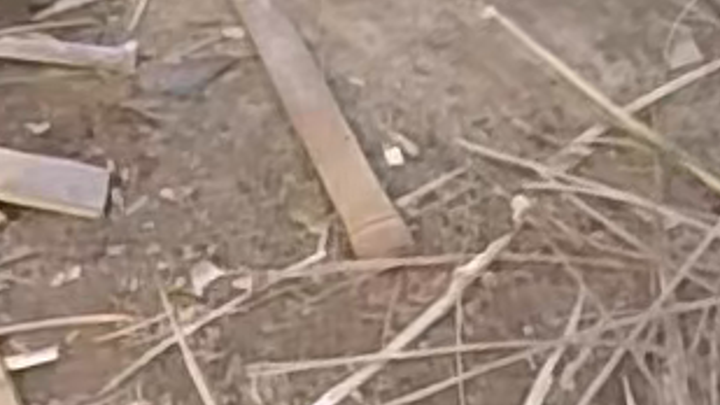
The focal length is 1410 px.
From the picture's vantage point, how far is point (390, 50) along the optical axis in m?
1.271

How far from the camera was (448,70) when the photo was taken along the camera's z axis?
125.2 centimetres

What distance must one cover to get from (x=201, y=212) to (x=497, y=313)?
253 millimetres

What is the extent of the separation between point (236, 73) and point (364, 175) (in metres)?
0.187

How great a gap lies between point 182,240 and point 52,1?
0.374 meters

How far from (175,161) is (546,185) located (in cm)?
30.2

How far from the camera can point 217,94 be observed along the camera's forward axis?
4.010ft

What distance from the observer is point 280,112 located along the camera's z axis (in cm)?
120.0

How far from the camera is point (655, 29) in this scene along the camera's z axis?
1292 millimetres

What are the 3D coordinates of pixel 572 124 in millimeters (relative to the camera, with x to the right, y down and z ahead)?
(175, -64, 1188)

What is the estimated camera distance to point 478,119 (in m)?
1.204

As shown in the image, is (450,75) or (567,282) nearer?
(567,282)

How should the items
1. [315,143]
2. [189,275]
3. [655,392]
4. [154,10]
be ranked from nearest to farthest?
1. [655,392]
2. [189,275]
3. [315,143]
4. [154,10]

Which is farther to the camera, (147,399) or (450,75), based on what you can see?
(450,75)

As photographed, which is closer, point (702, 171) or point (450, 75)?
point (702, 171)

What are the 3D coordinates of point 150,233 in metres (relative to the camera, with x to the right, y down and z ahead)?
(-0.164, 0.025, 1.098)

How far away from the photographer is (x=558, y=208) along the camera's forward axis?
1.104 m

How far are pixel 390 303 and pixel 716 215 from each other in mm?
256

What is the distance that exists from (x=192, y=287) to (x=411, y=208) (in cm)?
19.2

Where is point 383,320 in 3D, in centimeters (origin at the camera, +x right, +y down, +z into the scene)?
(1.7, 8.5, 102.2)

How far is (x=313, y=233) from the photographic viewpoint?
109.0 centimetres

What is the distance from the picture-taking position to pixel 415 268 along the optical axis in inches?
41.78

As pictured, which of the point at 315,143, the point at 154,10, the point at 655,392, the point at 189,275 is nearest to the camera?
the point at 655,392
